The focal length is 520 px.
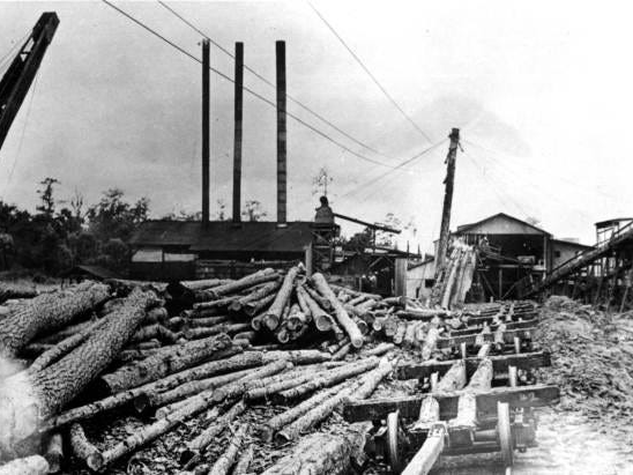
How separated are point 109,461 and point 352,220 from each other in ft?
86.7

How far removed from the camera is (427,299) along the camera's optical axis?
21.1 metres

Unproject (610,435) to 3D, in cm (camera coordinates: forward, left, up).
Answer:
(480, -276, -185)

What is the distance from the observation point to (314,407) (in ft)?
22.0

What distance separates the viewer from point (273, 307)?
10.8m

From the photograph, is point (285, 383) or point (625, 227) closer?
point (285, 383)

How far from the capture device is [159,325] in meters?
8.73

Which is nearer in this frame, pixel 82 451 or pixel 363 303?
pixel 82 451

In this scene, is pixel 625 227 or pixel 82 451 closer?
pixel 82 451

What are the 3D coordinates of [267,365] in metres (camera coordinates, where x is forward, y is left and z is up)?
(8.29, 0.79, -2.06)

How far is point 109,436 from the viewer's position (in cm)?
589

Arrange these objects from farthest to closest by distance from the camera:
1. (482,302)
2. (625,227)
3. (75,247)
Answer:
(75,247)
(482,302)
(625,227)

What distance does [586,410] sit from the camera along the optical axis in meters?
5.50

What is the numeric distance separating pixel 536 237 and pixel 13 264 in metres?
38.1

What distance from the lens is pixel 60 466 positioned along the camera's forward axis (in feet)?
16.6

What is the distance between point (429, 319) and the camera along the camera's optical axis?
1384 centimetres

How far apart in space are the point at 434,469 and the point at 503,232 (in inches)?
1396

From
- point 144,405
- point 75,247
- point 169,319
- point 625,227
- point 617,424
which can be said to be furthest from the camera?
point 75,247

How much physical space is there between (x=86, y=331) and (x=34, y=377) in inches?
66.3

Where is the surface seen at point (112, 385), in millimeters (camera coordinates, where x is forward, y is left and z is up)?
(6192, 2429, -1763)

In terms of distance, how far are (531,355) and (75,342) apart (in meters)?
5.64

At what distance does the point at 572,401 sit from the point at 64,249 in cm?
4181

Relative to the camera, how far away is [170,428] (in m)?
5.99
